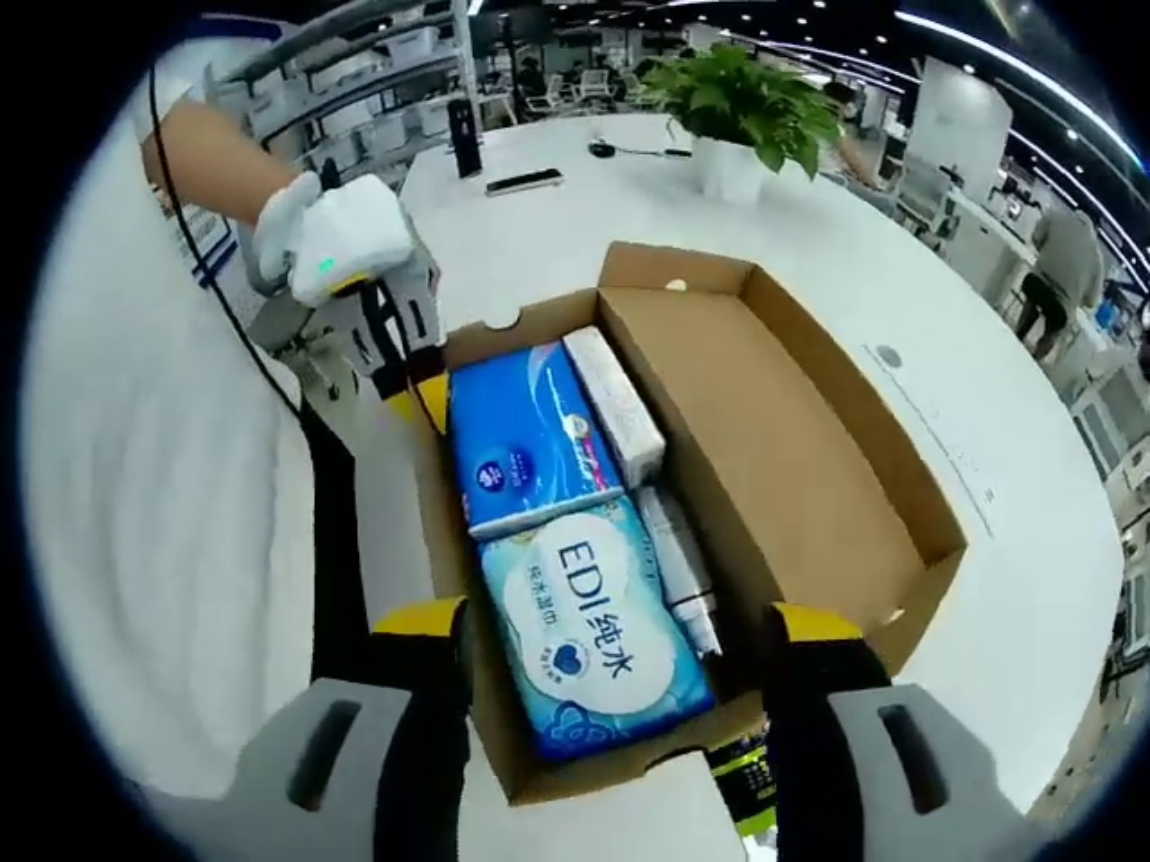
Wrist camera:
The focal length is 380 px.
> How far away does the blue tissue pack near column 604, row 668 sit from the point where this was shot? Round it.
16 cm
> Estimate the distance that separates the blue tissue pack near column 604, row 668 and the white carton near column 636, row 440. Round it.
13 cm
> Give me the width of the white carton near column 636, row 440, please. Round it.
3 cm
